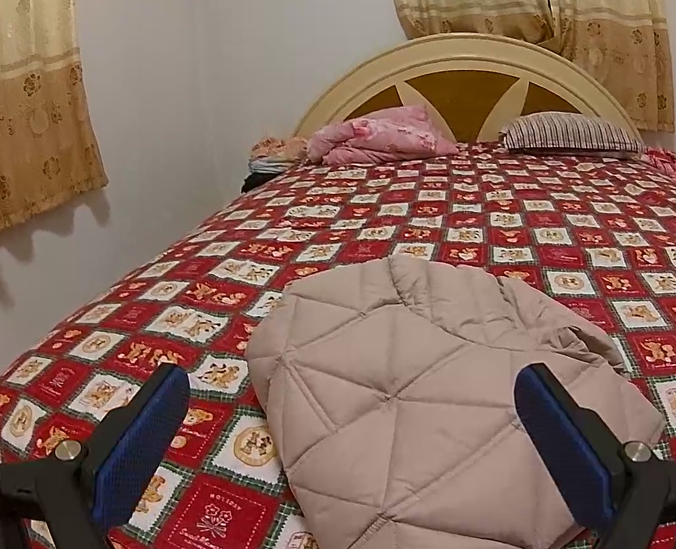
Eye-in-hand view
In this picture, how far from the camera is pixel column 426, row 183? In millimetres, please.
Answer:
Roughly 1135 millimetres from the viewpoint.
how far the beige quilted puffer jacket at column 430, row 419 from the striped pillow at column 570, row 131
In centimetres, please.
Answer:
Roughly 149.0 centimetres.
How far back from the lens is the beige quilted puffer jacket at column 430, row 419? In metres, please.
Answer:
The camera is 0.249 metres from the beige quilted puffer jacket at column 430, row 419.
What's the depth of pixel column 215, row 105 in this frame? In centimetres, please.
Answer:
I'd estimate 202.7 centimetres.
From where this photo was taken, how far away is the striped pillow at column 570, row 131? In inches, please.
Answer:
I'd estimate 50.3 inches.
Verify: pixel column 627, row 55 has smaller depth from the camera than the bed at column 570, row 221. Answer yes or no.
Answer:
no
